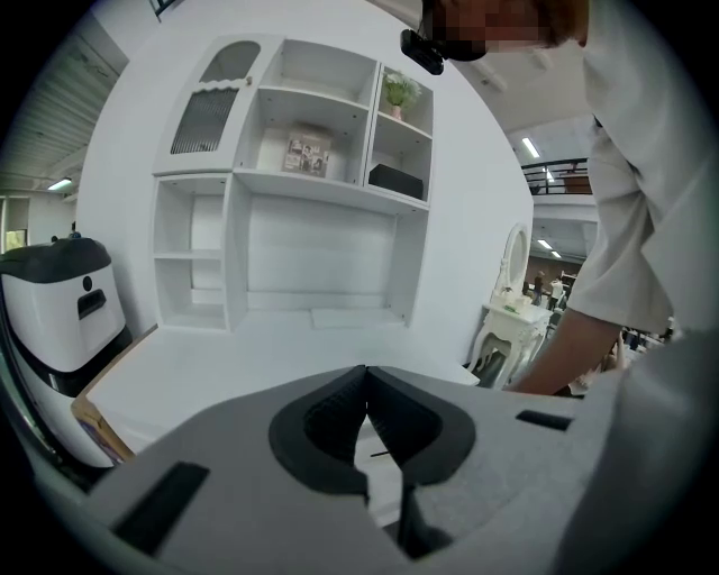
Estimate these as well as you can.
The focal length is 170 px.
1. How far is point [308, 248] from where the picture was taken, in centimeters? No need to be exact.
It's 72 cm away.
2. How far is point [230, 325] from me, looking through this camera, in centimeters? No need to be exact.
Its depth is about 47 cm.
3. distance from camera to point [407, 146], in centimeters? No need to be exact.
Estimated at 63 cm.
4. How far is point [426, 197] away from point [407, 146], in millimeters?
285 mm or so.
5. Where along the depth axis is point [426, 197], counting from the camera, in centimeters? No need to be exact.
Its depth is about 60 cm.
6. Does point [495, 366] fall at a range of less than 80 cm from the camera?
no
